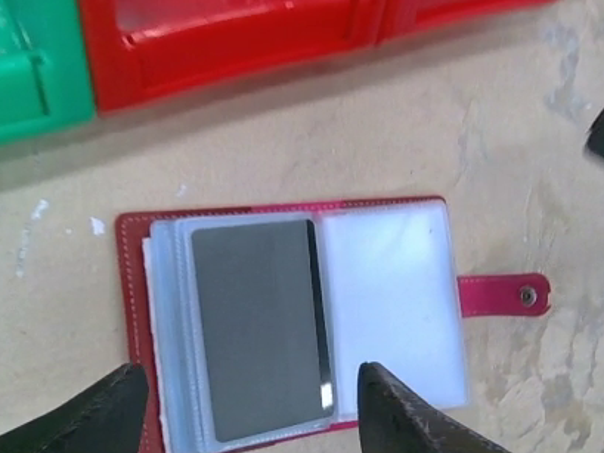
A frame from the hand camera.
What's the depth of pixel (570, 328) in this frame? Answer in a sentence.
Along the camera's viewing axis, pixel (570, 328) is 33 centimetres out.
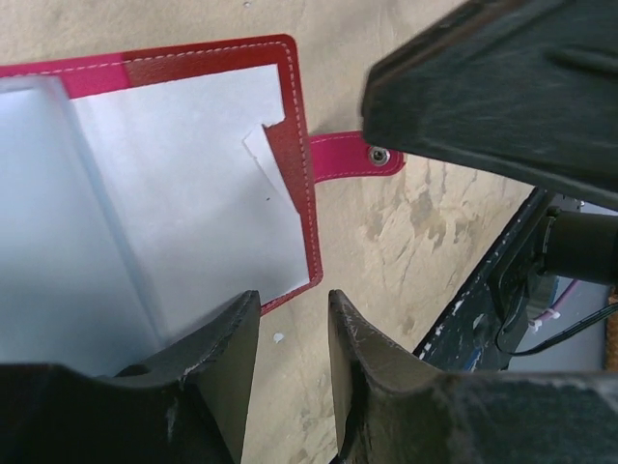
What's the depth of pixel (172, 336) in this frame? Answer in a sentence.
Along the camera's viewing axis, pixel (172, 336) is 13 centimetres out.
